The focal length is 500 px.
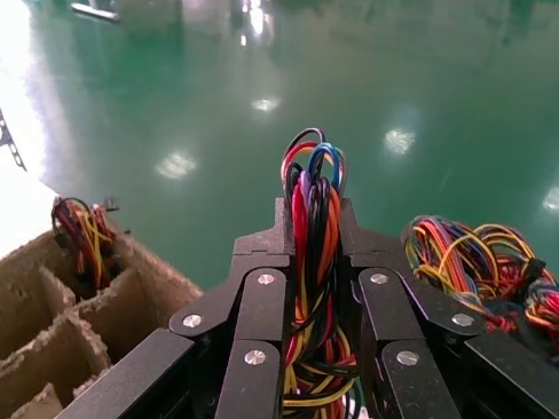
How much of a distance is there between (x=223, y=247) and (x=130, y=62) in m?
1.91

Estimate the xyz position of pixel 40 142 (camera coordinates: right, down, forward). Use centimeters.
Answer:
(-122.1, -34.2, 254.5)

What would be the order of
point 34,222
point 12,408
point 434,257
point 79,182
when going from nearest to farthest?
point 434,257, point 12,408, point 34,222, point 79,182

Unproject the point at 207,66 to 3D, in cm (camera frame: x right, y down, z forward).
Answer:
(-46.2, -91.9, 321.5)

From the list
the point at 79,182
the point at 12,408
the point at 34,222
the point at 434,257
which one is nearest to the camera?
the point at 434,257

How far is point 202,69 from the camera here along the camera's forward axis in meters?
3.20

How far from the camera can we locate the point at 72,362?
56.4 centimetres

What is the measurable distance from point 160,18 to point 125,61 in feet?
2.62

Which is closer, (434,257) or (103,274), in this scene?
(434,257)

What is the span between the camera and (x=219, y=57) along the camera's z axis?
3.31 meters

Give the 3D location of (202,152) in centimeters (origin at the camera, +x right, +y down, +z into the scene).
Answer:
(-38.2, -28.0, 246.8)

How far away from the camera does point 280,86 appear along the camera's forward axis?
9.803 feet

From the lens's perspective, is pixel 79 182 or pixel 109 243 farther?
pixel 79 182

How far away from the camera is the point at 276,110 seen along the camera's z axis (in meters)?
2.77

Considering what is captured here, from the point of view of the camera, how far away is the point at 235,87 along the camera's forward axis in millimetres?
2985

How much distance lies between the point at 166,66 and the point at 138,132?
2.598 ft

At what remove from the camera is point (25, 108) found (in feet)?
9.27

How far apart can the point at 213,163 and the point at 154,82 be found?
3.194 ft

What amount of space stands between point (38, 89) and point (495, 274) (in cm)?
312.8

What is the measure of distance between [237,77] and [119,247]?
8.630 feet

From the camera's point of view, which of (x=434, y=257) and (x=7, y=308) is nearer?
(x=434, y=257)

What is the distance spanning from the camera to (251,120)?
2691 mm

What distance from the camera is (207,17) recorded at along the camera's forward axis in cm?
388.4
